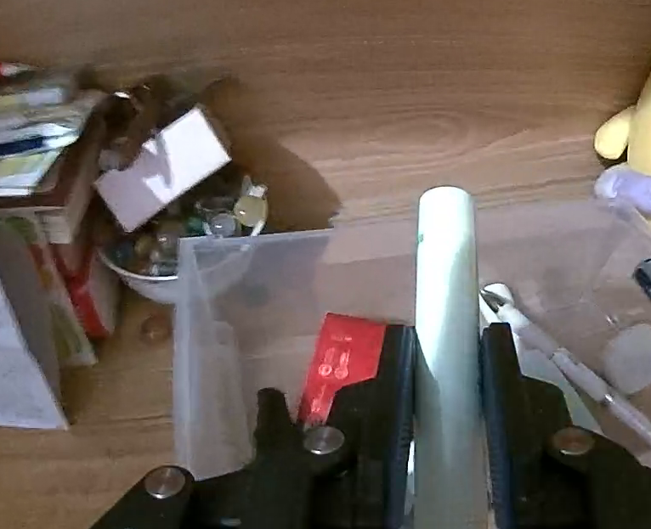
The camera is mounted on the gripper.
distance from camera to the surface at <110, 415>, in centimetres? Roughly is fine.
Depth: 27 centimetres.

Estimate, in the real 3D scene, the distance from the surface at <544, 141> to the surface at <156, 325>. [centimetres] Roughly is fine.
roughly 33 centimetres

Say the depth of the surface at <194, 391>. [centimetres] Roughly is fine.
20 centimetres.

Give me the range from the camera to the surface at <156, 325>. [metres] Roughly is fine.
It's roughly 0.32 metres from the lens.

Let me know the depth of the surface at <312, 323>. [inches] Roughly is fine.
I'd estimate 12 inches.

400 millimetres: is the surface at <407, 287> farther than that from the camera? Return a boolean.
false

